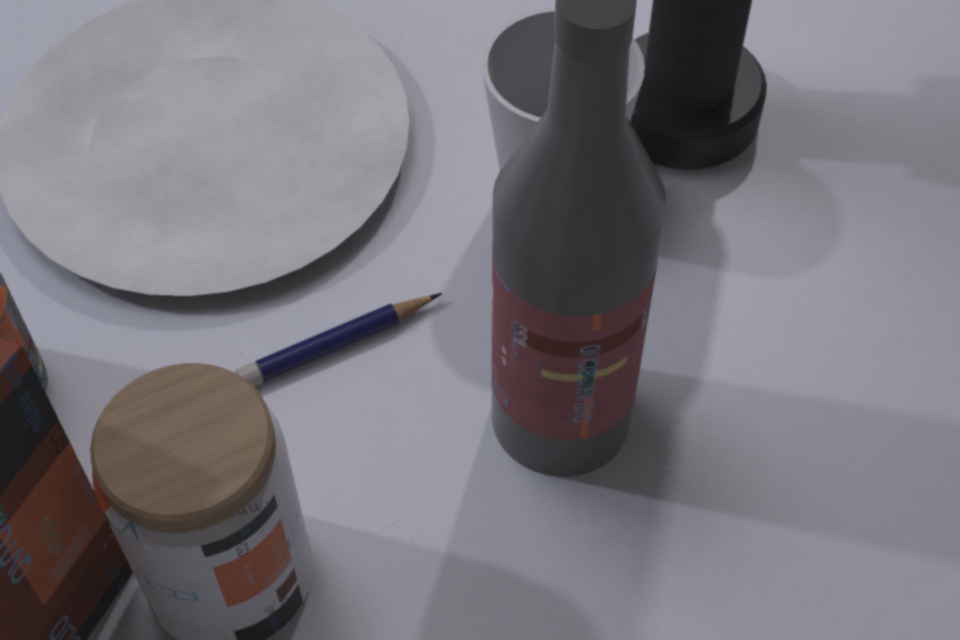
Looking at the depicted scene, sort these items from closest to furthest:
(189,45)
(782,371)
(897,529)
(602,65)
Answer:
(602,65), (897,529), (782,371), (189,45)

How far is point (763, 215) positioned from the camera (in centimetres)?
84.9

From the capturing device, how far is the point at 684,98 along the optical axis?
2.765 feet

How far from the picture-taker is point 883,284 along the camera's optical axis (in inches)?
32.29

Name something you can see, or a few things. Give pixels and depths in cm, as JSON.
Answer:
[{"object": "plate", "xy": [202, 143], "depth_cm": 87.8}, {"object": "marker", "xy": [330, 340], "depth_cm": 78.5}]

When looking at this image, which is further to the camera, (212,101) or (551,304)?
(212,101)

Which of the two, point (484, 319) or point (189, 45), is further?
point (189, 45)

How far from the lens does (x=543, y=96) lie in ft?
2.742

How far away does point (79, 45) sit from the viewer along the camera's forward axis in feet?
2.992

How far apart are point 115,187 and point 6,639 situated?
0.322 meters

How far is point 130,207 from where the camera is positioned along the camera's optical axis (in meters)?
0.850

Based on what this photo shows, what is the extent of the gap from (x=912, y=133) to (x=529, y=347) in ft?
1.181

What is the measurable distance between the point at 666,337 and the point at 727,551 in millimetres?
133

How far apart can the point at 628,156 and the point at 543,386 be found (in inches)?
5.68

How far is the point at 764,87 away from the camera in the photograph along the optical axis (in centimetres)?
86.4

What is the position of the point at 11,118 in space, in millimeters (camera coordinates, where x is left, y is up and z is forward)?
(289, 124, 875)

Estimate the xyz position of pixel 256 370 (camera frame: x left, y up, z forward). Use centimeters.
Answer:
(12.2, -2.8, 77.4)

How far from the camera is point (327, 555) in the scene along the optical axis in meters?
0.725
